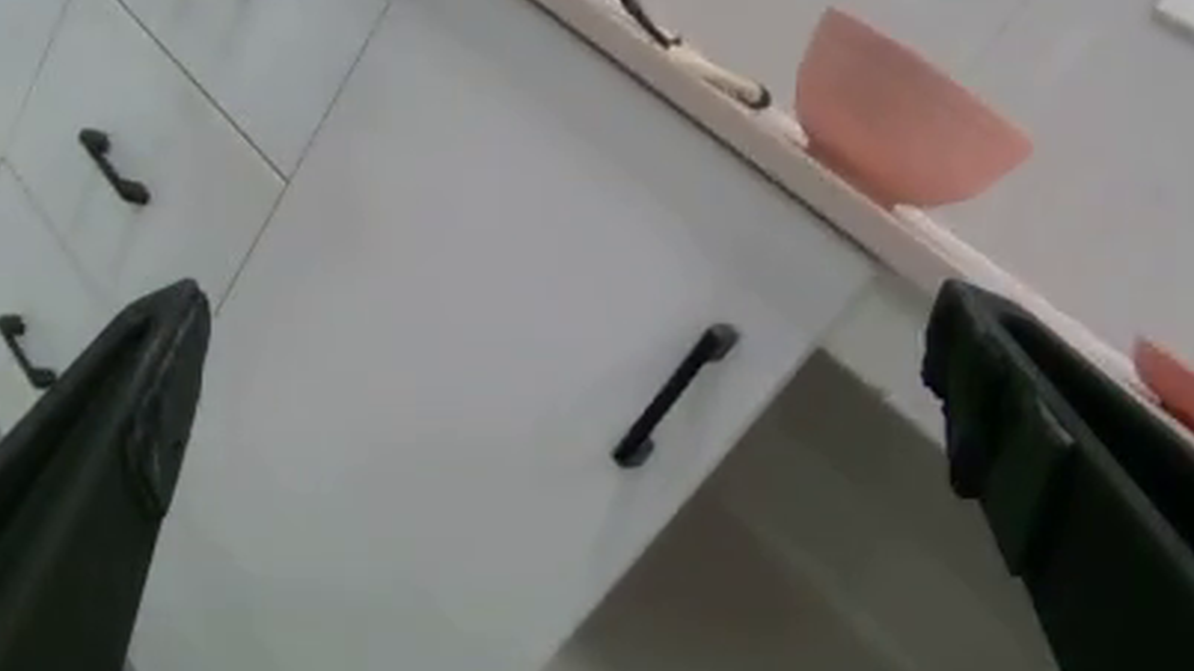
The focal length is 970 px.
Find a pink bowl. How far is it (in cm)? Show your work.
Pixel: (910, 138)
Opposite edges: (802, 63), (985, 185)
Size in the image = sqrt((985 - 802)^2 + (185 - 63)^2) = 220 px
Actual size ≈ 12.3 cm
Depth = focal length * actual size / size in the image = 970 * 12.3 / 220 = 54.2 cm
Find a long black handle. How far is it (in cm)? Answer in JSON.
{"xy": [720, 339], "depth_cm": 52.4}
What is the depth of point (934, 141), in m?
0.52
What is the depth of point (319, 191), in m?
0.72
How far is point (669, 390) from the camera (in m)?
0.53
